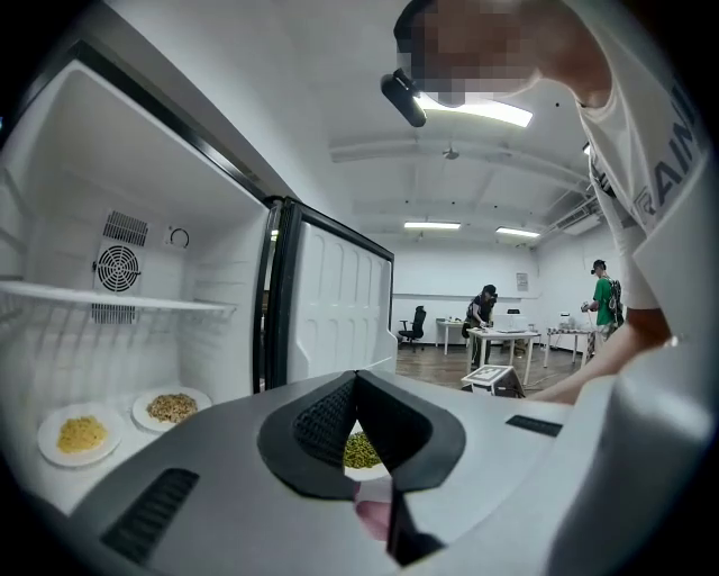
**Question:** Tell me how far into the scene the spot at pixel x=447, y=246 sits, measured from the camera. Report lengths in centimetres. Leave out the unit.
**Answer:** 433.2

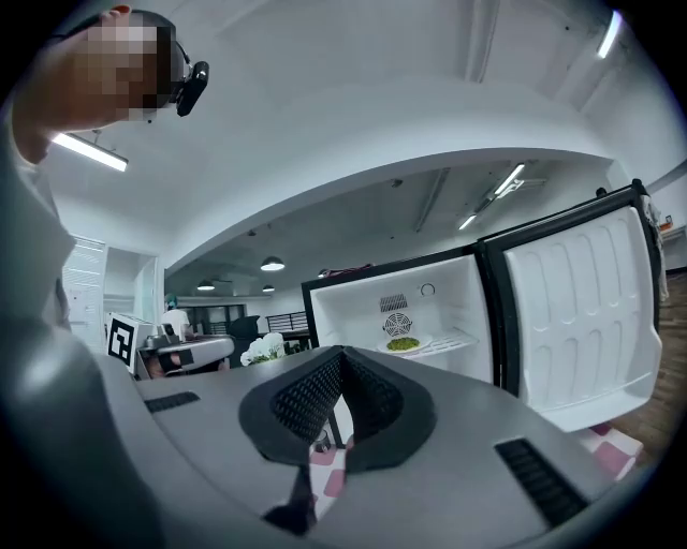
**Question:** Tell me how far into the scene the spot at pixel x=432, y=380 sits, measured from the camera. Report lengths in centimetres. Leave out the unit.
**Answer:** 6.2

